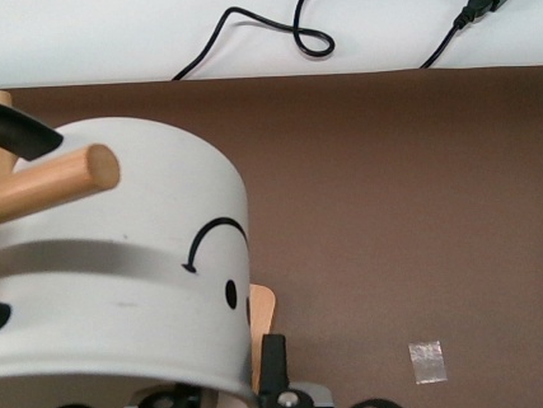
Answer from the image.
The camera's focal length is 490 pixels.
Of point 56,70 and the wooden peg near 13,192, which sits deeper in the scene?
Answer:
point 56,70
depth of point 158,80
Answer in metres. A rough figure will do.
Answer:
about 0.53m
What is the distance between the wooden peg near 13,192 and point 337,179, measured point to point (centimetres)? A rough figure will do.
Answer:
about 38cm
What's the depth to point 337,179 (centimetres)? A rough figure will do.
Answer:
about 46cm
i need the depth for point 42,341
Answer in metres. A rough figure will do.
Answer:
about 0.12m
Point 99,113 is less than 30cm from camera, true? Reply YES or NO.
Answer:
NO
